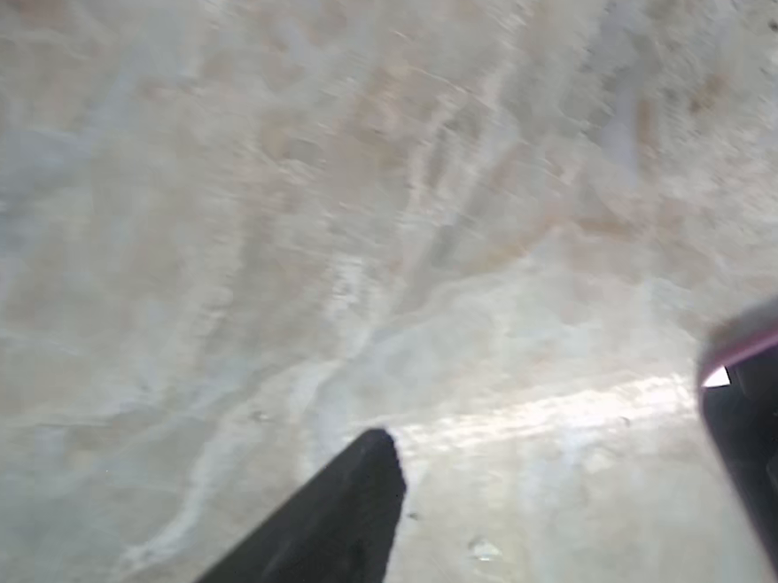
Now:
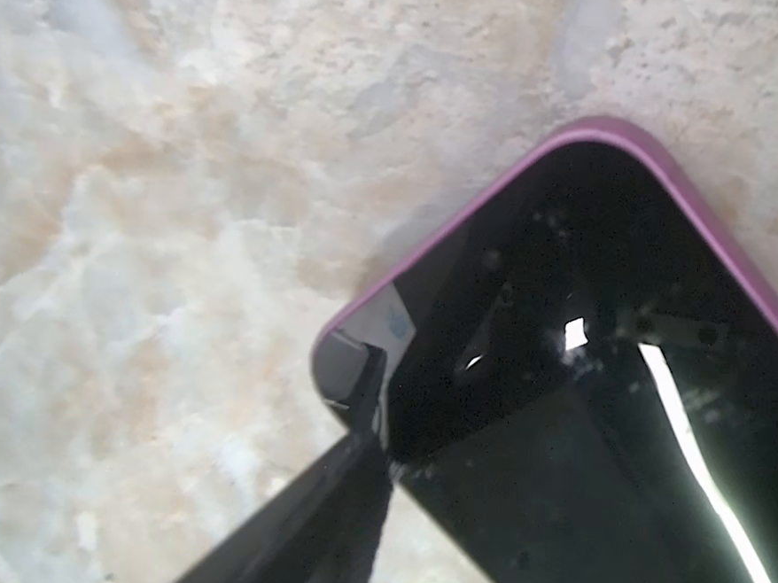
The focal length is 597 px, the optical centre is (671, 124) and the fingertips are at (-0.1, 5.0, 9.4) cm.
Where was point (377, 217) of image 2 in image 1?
[746, 296]
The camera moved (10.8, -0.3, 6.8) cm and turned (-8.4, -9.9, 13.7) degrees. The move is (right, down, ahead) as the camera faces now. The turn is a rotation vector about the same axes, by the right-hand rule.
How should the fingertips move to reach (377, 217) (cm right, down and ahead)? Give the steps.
Match in image 1: (746, 296)
Lens distortion: small
Without the rotation = (746, 296) rotated by (8.4, 9.9, -13.7) degrees = (879, 175)
Parallax in x = 879 − 377 = 502 px
Pixels from centre = 879 − 671 = 208 px
Depth = (focal length × move right − pixels from centre × move ahead) ÷ parallax = (597 × 10.8 − 208 × 6.8) ÷ 502 = (6447.6 − 1414.4) ÷ 502 = 5033.2 ÷ 502 = 10.0 cm
Right of the camera = (x − centre x) × depth ÷ focal length = (377 − 671) × 10.0 ÷ 597 = -4.9 cm
Down from the camera = (y − centre y) × depth ÷ focal length = (217 − 124) × 10.0 ÷ 597 = 1.6 cm
From the fingertips = (right, down, depth) − fingertips = (-4.9, 1.6, 10.0) − (-0.1, 5.0, 9.4) = (-4.8, -3.4, 0.6) cm
Between the fingers? no
